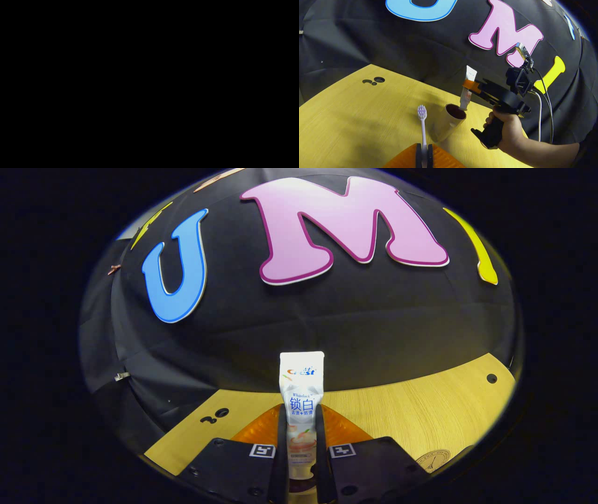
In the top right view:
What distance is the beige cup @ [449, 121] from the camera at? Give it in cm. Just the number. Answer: 29.4
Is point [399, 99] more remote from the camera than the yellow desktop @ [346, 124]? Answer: Yes
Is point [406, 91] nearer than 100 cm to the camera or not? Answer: Yes
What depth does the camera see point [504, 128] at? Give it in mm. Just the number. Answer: 179
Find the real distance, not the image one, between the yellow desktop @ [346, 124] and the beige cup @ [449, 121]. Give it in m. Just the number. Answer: 0.286
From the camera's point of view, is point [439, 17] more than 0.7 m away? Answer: No
